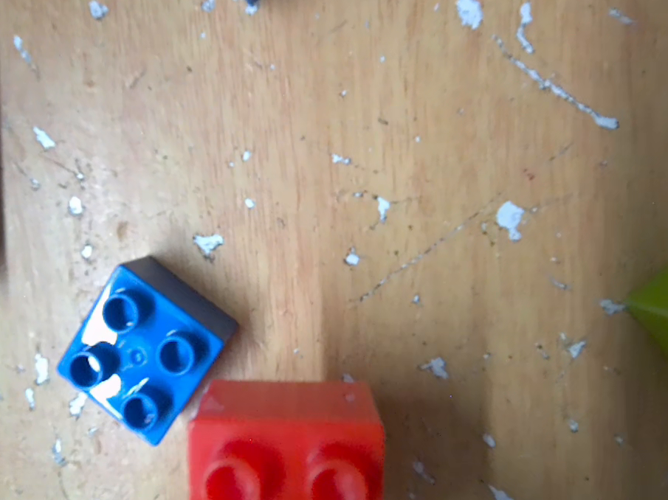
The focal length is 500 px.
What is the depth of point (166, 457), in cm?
14.2
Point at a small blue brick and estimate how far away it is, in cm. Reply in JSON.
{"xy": [145, 349], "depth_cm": 11.9}
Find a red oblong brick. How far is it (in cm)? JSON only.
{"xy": [284, 460], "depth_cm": 7.6}
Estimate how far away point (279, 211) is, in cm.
13.0
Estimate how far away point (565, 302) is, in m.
0.125
